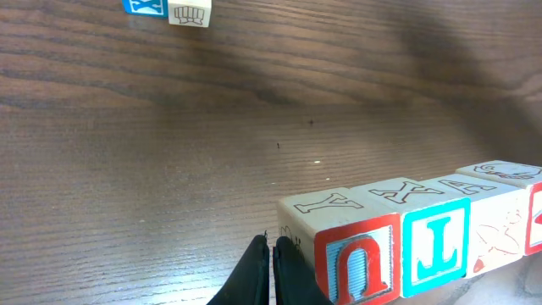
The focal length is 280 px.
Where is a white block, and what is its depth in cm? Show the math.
Location: (185, 13)
Endpoints: (168, 13), (210, 13)
Apparent size = 210 - 168 = 42 px
Actual size ≈ 3.0 cm
Depth = focal length * actual size / apparent size = 280 * 3.0 / 42 = 20.0 cm
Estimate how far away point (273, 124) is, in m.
0.231
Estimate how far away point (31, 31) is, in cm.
18.4
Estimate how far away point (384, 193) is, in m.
0.098
